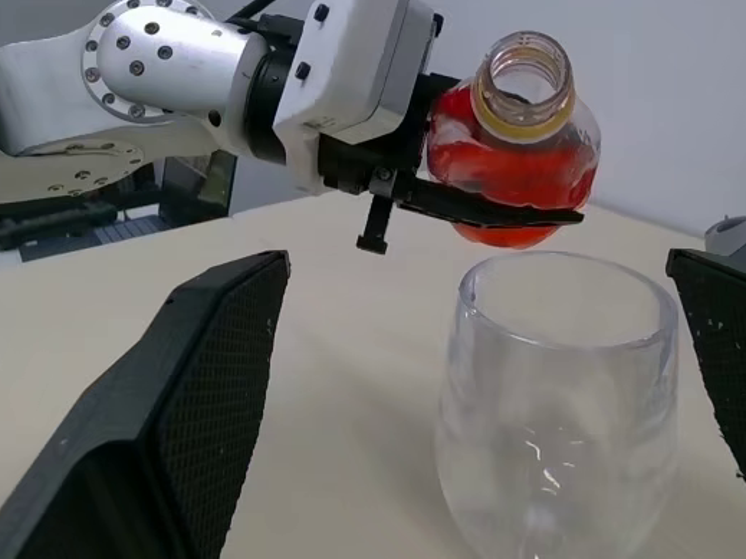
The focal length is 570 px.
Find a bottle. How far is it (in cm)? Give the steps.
Pixel: (513, 138)
Edge pixels: (506, 203), (528, 32)
Size in pixels = √((528 - 506)² + (203 - 32)²) = 172 px
True size ≈ 5.9 cm
Depth = focal length · true size / size in pixels = 570 · 5.9 / 172 = 19.6 cm
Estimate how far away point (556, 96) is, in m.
0.18
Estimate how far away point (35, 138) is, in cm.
22.1
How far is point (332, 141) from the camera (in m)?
0.22
